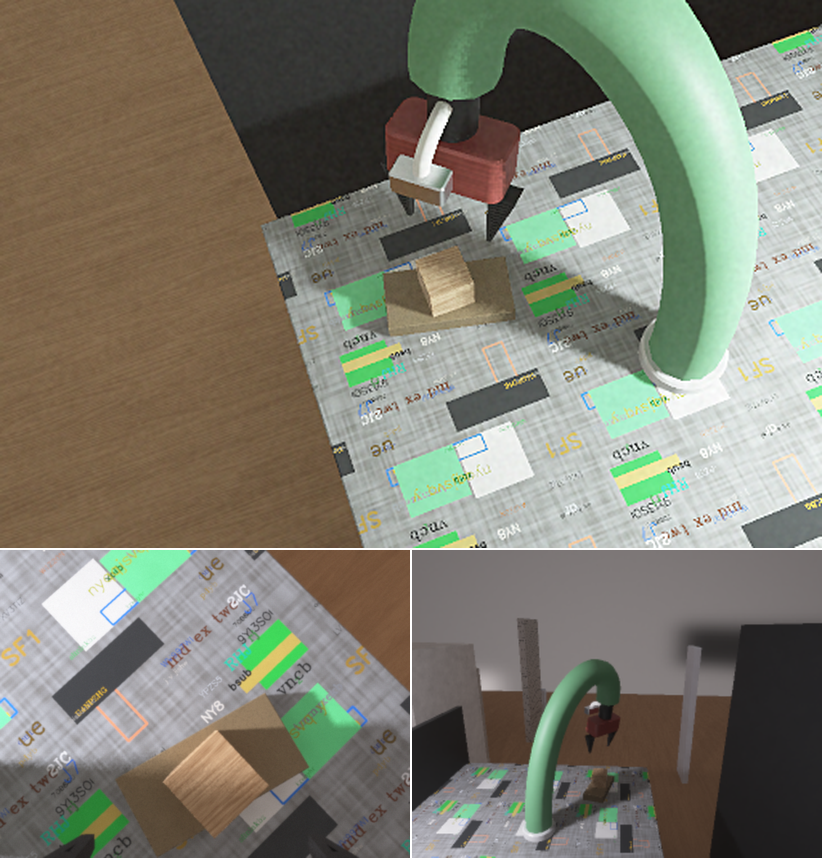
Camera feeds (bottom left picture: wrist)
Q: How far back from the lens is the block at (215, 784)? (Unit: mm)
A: 207 mm
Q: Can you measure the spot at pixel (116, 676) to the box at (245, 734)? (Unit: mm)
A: 128 mm
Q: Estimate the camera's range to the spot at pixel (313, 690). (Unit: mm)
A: 287 mm
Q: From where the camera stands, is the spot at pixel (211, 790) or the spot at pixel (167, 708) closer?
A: the spot at pixel (211, 790)
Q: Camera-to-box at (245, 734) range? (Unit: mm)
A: 259 mm
